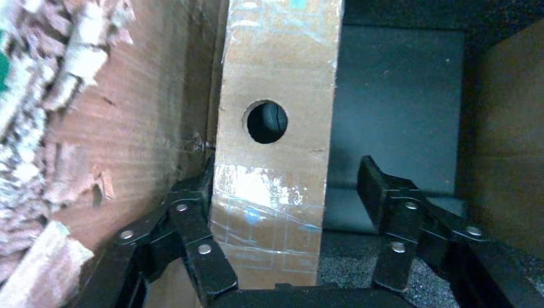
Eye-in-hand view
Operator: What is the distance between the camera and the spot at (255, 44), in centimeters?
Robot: About 12.4 cm.
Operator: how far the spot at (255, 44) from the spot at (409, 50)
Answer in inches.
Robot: About 10.0 in.
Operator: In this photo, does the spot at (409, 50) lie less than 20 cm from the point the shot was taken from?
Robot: No.
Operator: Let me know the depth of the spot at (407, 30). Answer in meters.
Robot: About 0.309 m.
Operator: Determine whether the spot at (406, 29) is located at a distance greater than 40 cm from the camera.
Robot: No.
